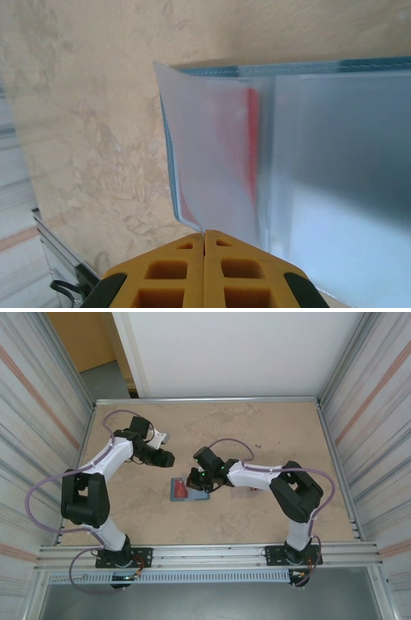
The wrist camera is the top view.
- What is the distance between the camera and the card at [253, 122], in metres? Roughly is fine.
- about 0.12 m
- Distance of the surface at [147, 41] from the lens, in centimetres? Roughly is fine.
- about 16 cm
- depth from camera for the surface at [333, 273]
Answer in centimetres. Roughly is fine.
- about 12 cm
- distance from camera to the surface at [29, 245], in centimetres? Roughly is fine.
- about 55 cm
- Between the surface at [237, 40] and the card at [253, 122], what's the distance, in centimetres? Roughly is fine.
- about 4 cm
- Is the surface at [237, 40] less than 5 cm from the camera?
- nope
